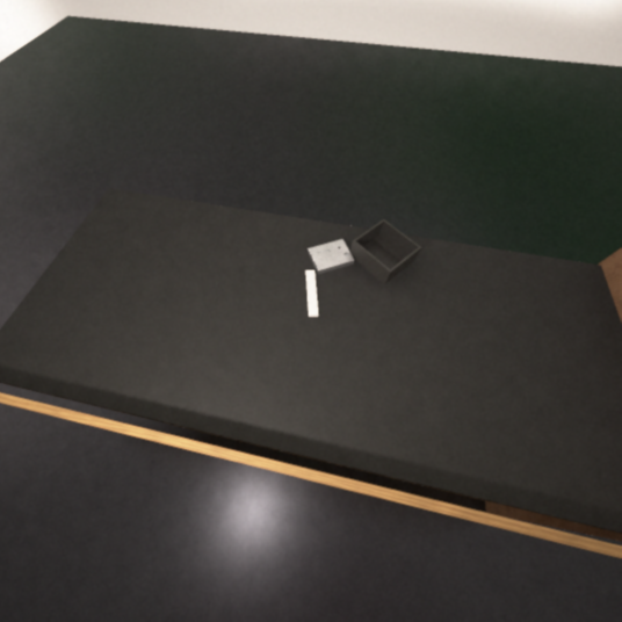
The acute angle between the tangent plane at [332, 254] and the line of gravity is 88°.
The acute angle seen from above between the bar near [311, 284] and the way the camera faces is 8°.
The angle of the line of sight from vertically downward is 28°.
